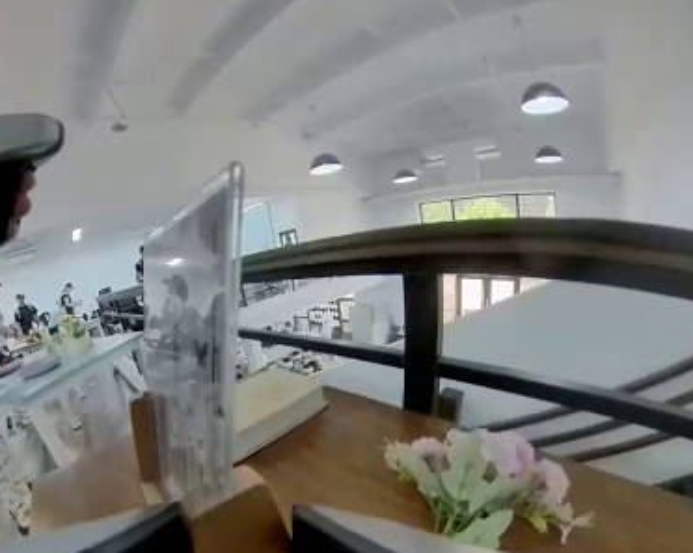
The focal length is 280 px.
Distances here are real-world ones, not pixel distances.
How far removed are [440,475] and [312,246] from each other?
0.456 m

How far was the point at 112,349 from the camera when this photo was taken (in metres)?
0.999

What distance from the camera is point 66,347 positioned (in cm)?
97.5

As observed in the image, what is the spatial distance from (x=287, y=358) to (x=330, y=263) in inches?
225.34

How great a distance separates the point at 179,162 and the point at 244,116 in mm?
1402

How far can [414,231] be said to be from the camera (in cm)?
46.9

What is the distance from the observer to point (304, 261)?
0.597 meters

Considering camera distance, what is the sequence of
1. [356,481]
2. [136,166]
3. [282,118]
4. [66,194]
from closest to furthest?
[356,481] → [66,194] → [136,166] → [282,118]

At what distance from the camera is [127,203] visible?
3.523 metres

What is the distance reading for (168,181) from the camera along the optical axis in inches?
157.05

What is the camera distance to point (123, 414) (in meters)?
1.630

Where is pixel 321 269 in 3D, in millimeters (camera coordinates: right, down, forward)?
(-49, -16, 580)

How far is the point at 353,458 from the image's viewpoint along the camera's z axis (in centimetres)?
33.3

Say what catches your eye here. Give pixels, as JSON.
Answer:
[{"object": "card stand", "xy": [196, 326]}]

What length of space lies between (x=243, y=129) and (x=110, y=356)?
4980 millimetres

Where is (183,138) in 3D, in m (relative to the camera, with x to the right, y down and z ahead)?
(-2.418, -2.414, 4.115)

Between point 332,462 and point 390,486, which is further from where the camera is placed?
point 332,462

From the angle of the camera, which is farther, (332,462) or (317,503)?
(332,462)
